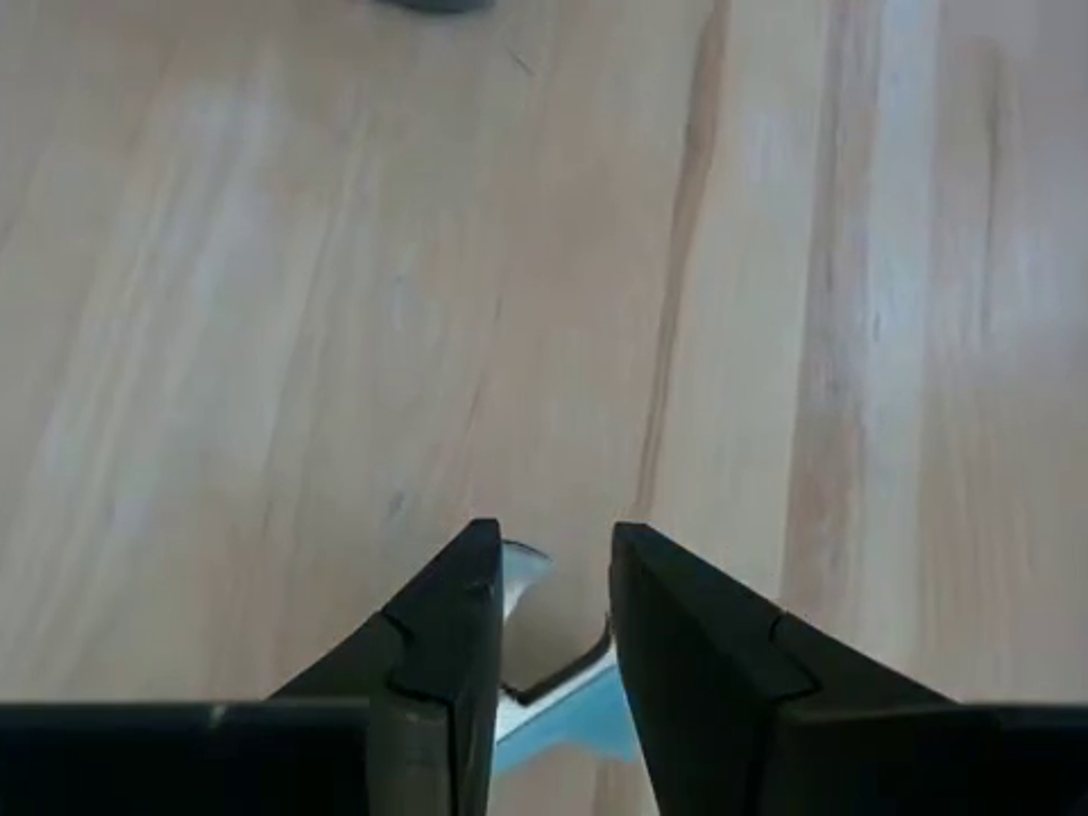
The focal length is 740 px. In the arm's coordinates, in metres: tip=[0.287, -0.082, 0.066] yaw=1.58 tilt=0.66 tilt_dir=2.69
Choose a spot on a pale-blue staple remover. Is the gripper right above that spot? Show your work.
Pale-blue staple remover: at (549, 685)
Spot straight below the gripper: (431, 562)
Gap right in the picture ≈ 0.022 m
Gap up in the picture ≈ -0.026 m
Picture right, in the arm's axes = (cos(yaw), sin(yaw)) = (cos(1.58), sin(1.58)) = (-0.009, 1.000)
Picture up, in the arm's axes = (-sin(yaw), cos(yaw)) = (-1.000, -0.009)
Move = gap right · picture right + gap up · picture up = 0.022 · (-0.009, 1.000) + (-0.026) · (-1.000, -0.009) = (0.026, 0.022) m
Goal = tip + move = (0.287, -0.082) + (0.026, 0.022) = (0.313, -0.060) m
Distance to move = √(0.026² + 0.022²) = 0.034 m
Lined up (within 0.02 m)? 0.034 ≥ 0.02, so no
